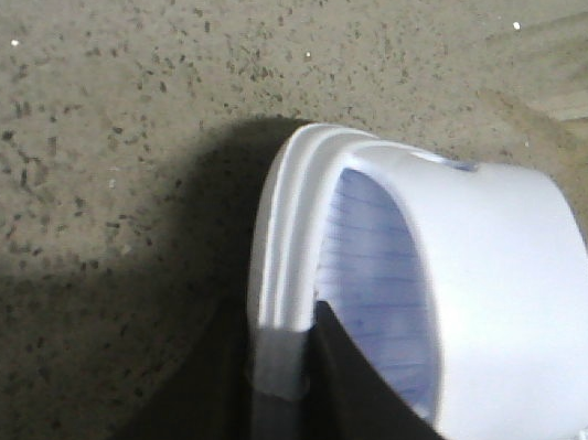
### What distance is the surface at (57, 169) from the camera at? Report lengths in centimeters.
About 11.3 cm.

### Find the depth of the surface at (424, 124). Report lengths in centimeters.
The camera is 23.7 cm from the surface at (424, 124).

### Tell me the distance from the viewpoint to the surface at (169, 296). Report lengths in centimeters.
Somewhere near 13.2 cm.

### I wonder if the surface at (490, 196) is further away from the camera than the surface at (28, 379).
yes

### Need the closer of the surface at (425, 426) and the surface at (267, 324) to the camera.
The surface at (425, 426) is nearer.

